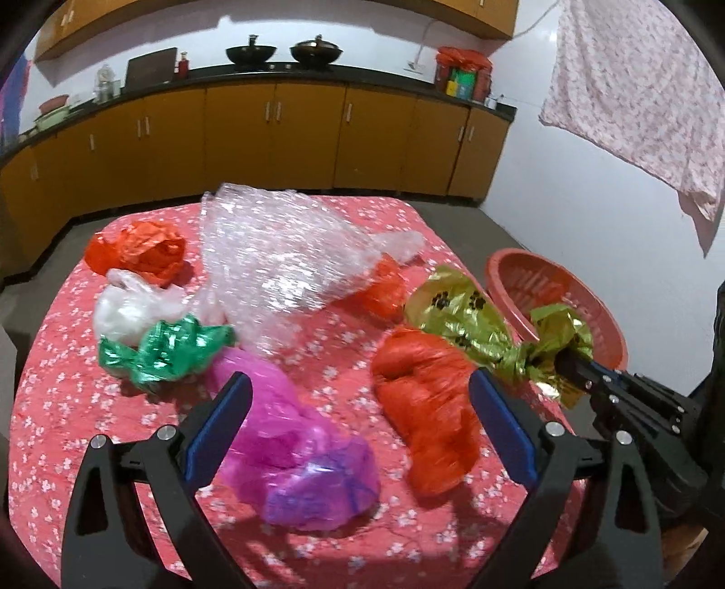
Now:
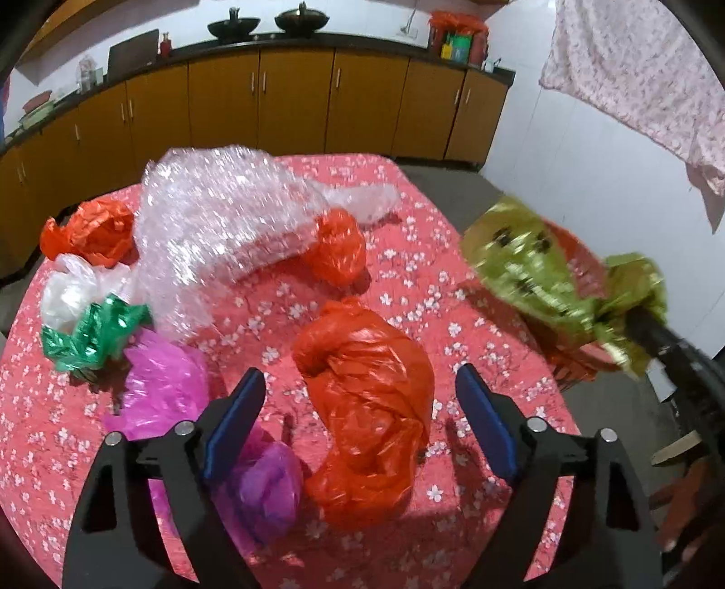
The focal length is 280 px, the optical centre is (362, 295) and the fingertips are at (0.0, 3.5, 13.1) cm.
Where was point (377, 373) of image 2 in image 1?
[457, 379]
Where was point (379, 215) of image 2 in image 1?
[407, 258]
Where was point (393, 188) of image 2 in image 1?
[420, 235]
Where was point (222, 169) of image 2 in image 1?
[287, 211]
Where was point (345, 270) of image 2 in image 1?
[389, 305]
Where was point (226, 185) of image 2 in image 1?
[297, 228]
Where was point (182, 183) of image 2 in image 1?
[251, 220]
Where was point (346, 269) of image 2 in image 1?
[390, 304]
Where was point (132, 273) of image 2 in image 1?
[201, 296]
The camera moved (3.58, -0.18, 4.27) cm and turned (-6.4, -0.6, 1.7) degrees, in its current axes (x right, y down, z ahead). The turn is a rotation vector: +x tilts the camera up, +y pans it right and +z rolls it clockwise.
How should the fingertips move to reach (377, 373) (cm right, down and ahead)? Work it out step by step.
Same point in image 1: (457, 379)
Lens distortion: too large to triangulate
Depth by eye ~ 9.9 cm
Right of the camera = (x - centre x) * depth / focal length = (377 - 362) * 9.9 / 280 = 0.5 cm
Down from the camera = (y - centre y) * depth / focal length = (373 - 295) * 9.9 / 280 = 2.8 cm
From the fingertips = (right, down, depth) - fingertips = (0.5, 2.8, 9.9) - (0.0, 3.5, 13.1) = (0.5, -0.7, -3.2) cm
Between the fingers? maybe
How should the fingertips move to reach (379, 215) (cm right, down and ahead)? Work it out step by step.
Same point in image 1: (407, 258)
Lens distortion: small
With the camera's turn undone = (407, 258) rotated by (6.4, 0.6, -1.7) degrees = (409, 224)
Shift in x = 409 - 379 = 30 px
Pixels from centre = 409 - 362 = 47 px
Depth = (focal length * move right - pixels from centre * move ahead) / shift = (280 * 3.58 - 47 * 4.27) / 30 = (1002.4 - 200.69) / 30 = 801.71 / 30 = 26.7 cm
Right of the camera ~ 1.7 cm
Down from the camera ~ -7.8 cm
From the fingertips = (right, down, depth) - fingertips = (1.7, -7.8, 26.7) - (0.0, 3.5, 13.1) = (1.7, -11.3, 13.6) cm
Between the fingers? no
